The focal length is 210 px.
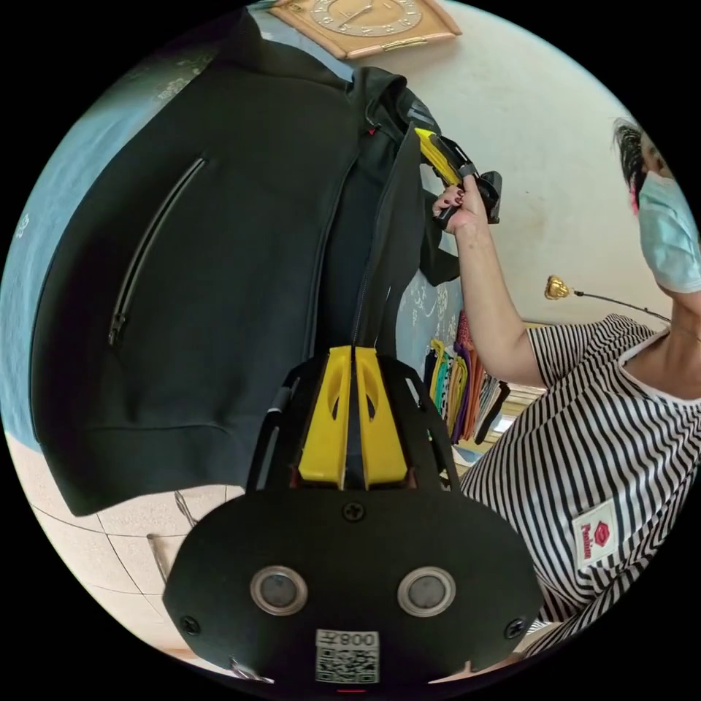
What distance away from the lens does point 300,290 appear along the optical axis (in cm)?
23.3

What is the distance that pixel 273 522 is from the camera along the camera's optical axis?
43 mm

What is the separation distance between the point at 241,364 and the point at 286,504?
169mm

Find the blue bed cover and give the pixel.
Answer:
(44, 219)

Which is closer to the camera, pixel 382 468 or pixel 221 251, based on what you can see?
pixel 382 468

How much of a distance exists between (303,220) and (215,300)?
144 mm

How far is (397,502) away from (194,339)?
0.610ft

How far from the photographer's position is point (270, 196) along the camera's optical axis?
0.175 meters

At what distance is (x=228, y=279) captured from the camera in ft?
0.538

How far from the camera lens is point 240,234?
0.163 metres

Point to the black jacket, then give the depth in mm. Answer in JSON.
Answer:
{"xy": [219, 292], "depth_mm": 159}

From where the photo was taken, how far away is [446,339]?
970mm

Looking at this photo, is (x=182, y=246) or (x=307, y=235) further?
(x=307, y=235)

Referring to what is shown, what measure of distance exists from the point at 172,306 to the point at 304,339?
0.150 metres

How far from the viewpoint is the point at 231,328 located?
0.174 m

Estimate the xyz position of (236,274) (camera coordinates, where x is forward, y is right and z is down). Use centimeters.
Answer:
(17.0, -11.0, -7.8)

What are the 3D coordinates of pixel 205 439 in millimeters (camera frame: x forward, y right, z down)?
(156, -138, 77)

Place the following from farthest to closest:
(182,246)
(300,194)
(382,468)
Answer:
(300,194) → (182,246) → (382,468)

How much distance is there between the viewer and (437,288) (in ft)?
2.381
